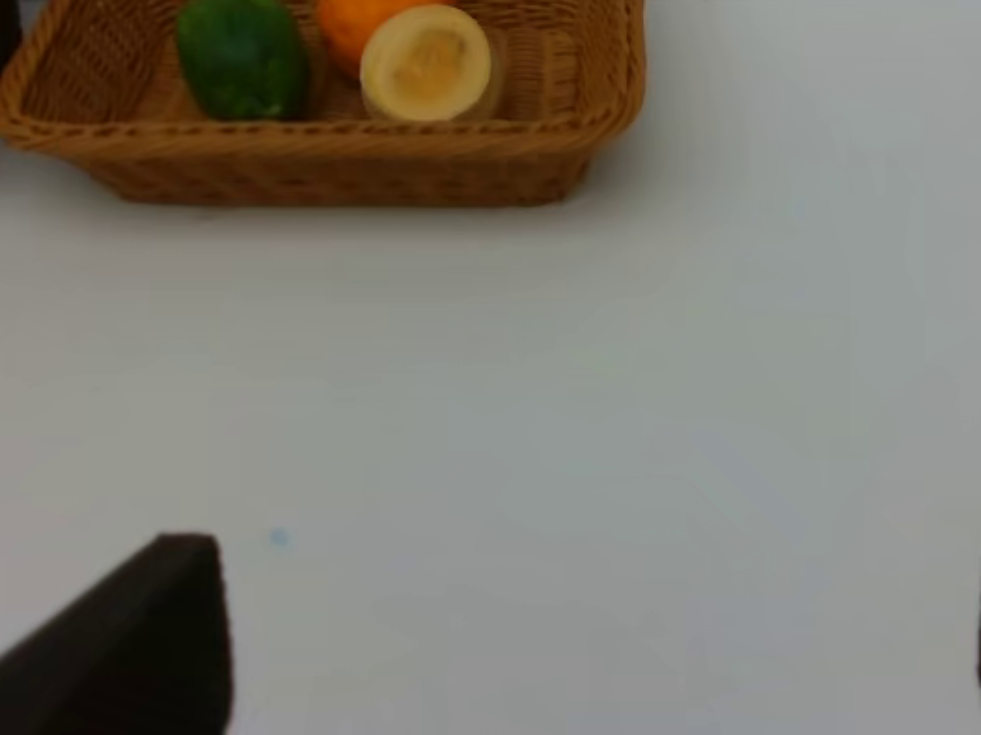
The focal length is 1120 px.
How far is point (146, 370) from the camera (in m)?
0.470
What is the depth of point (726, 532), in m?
0.405
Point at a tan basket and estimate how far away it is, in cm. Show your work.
Pixel: (342, 170)
Endpoints: (15, 57), (646, 57)
Span in pixels = 646 − 15 = 631 px
True span ≈ 28.5 cm
Distance = focal length × true span / span in pixels = 1120 × 28.5 / 631 = 50.6 cm
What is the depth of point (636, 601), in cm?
38.7
